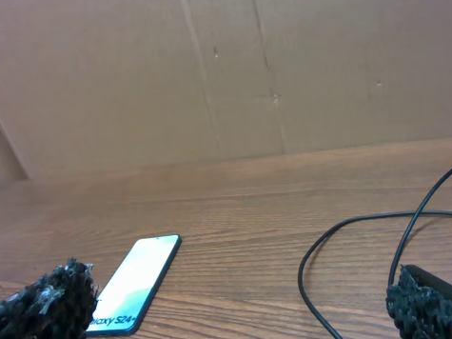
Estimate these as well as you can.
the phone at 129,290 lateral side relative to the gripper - Left.
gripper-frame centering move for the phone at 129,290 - 5.8 inches left, 8.8 inches down.
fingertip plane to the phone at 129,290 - 8.2 inches.
